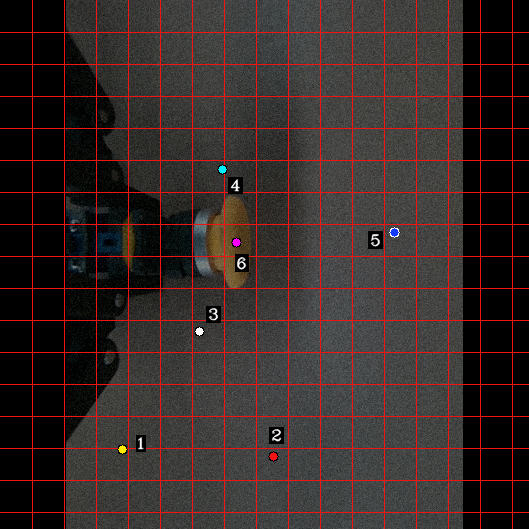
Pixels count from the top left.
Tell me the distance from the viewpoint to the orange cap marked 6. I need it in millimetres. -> 134 millimeters.
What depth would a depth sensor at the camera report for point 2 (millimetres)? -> 161 millimeters.
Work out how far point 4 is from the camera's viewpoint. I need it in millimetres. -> 162 millimeters.
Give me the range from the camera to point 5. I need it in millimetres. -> 154 millimeters.
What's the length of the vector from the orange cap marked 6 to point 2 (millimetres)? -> 109 millimeters.
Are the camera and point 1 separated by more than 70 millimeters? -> Yes.
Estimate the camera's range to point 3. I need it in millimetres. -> 164 millimeters.
